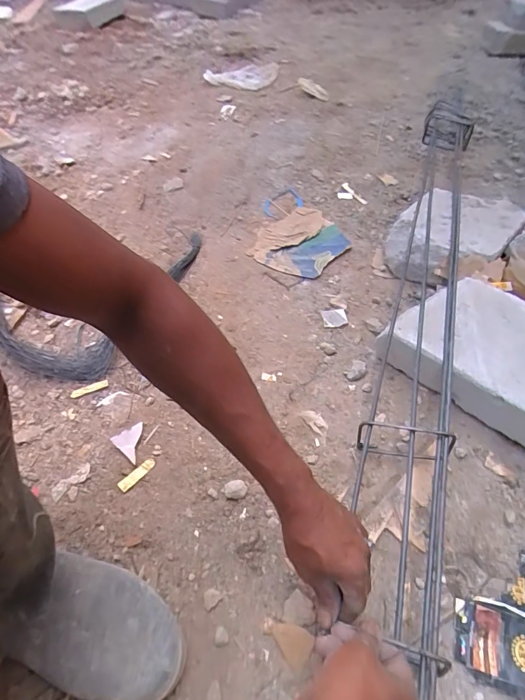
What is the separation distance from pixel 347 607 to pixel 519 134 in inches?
40.48

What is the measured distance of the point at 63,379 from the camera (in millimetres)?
660

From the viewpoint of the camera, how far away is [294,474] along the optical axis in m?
0.38

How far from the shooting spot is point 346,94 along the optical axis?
1.17m

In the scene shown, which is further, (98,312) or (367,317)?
(367,317)

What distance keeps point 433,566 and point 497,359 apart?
28.3 cm

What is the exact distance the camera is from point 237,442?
1.216ft

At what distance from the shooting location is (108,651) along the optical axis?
408 mm

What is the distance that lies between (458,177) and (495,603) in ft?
2.79

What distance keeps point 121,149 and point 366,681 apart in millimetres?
1290

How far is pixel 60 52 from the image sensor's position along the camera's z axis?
5.242ft

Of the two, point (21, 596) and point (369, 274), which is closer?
point (21, 596)

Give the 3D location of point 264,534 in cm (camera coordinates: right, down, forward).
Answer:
(0.2, 23.6, 51.4)

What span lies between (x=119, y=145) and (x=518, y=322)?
1.15m

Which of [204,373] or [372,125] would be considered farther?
[372,125]

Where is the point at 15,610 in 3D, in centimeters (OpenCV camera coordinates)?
(-23.2, 24.6, 37.7)

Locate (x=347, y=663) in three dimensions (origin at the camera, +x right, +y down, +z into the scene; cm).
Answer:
(6.8, 25.2, 32.2)

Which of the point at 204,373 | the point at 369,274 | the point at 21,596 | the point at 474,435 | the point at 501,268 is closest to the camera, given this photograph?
the point at 204,373

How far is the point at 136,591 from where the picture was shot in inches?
17.68

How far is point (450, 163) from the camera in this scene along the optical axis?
929mm

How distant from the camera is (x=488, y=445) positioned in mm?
575

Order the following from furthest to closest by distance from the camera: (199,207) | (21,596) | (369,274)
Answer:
(199,207)
(369,274)
(21,596)

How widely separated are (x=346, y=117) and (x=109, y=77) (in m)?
0.91
